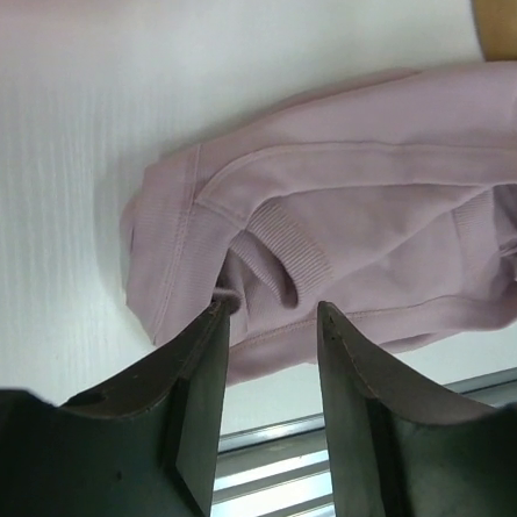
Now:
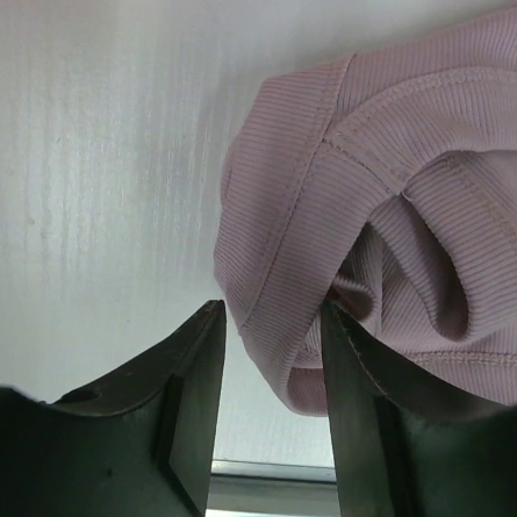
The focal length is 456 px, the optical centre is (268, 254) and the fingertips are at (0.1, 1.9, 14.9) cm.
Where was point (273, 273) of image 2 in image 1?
[173, 295]
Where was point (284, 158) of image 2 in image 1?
[170, 218]
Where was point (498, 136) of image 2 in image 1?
[295, 184]
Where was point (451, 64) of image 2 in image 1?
[261, 146]
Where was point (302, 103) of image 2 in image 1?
[175, 181]
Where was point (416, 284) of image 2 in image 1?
[264, 281]
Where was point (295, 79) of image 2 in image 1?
[167, 166]
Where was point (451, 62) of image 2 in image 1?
[261, 144]
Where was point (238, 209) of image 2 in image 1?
[144, 256]
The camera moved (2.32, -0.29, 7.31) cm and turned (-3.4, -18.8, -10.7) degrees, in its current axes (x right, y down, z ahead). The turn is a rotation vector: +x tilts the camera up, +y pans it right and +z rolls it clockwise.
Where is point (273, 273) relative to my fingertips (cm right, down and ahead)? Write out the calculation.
Match in image 1: (173, 295)
Lens distortion: small
Without the rotation = (173, 295) rotated by (3.4, 18.8, 10.7) degrees = (320, 263)
Parallax in x = 320 − 273 = 47 px
Pixels from centre = 320 − 268 = 52 px
Depth = (focal length × move right − pixels from centre × move ahead) / parallax = (456 × 2.32 − 52 × 7.31) / 47 = (1057.92 − 380.12) / 47 = 677.8 / 47 = 14.4 cm
Right of the camera = (x − centre x) × depth / focal length = (273 − 268) × 14.4 / 456 = 0.2 cm
Down from the camera = (y − centre y) × depth / focal length = (273 − 254) × 14.4 / 456 = 0.6 cm
Offset = (right, down, depth) − fingertips = (0.2, 0.6, 14.4) − (0.1, 1.9, 14.9) = (0.1, -1.3, -0.5) cm
Between the fingers? maybe
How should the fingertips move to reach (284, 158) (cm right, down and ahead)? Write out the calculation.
Match in image 1: (170, 218)
Lens distortion: small
Without the rotation = (170, 218) rotated by (3.4, 18.8, 10.7) degrees = (331, 188)
Parallax in x = 331 − 284 = 47 px
Pixels from centre = 331 − 268 = 63 px
Depth = (focal length × move right − pixels from centre × move ahead) / parallax = (456 × 2.32 − 63 × 7.31) / 47 = (1057.92 − 460.53) / 47 = 597.39 / 47 = 12.7 cm
Right of the camera = (x − centre x) × depth / focal length = (284 − 268) × 12.7 / 456 = 0.4 cm
Down from the camera = (y − centre y) × depth / focal length = (158 − 254) × 12.7 / 456 = -2.7 cm
Offset = (right, down, depth) − fingertips = (0.4, -2.7, 12.7) − (0.1, 1.9, 14.9) = (0.3, -4.6, -2.2) cm
Between the fingers? no
